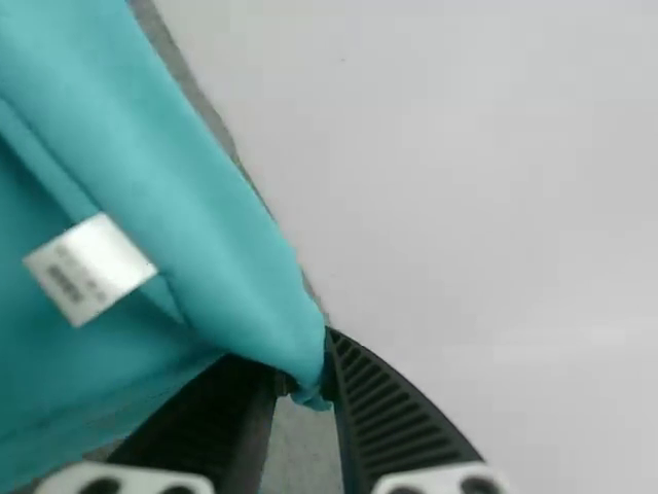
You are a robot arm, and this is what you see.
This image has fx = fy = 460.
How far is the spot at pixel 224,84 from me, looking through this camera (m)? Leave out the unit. 0.473
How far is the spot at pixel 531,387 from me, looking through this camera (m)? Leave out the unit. 0.625
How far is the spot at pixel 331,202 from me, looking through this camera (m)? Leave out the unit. 0.545
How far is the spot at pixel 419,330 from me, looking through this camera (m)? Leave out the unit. 0.645
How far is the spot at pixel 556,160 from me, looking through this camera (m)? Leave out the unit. 0.467
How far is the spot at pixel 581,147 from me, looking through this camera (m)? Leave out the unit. 0.454
